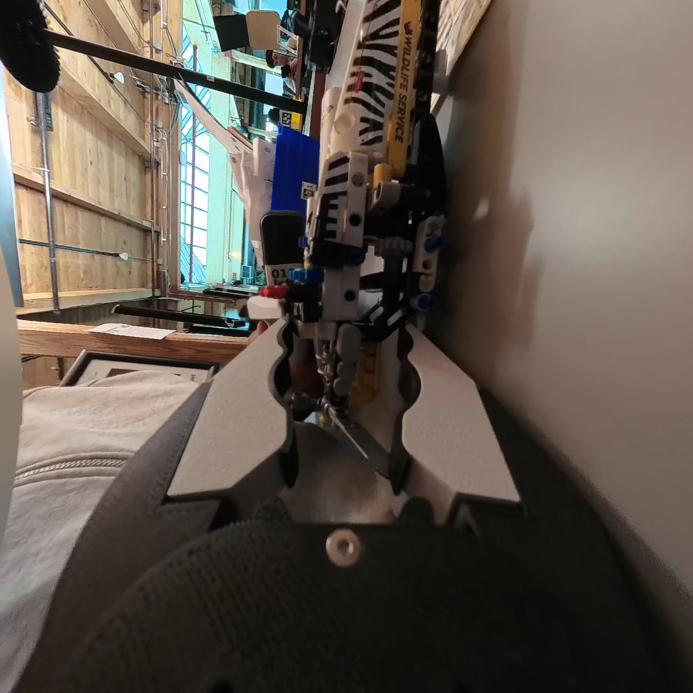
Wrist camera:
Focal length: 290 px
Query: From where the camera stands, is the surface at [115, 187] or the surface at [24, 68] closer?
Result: surface at [24, 68]
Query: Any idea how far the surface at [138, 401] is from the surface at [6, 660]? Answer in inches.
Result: 8
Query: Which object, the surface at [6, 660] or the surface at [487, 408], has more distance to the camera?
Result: surface at [6, 660]
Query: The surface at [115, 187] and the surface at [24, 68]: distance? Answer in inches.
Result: 167
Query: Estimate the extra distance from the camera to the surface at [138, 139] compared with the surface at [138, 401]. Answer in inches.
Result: 167
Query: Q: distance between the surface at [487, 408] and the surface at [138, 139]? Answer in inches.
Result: 253
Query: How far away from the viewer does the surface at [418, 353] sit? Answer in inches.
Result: 4
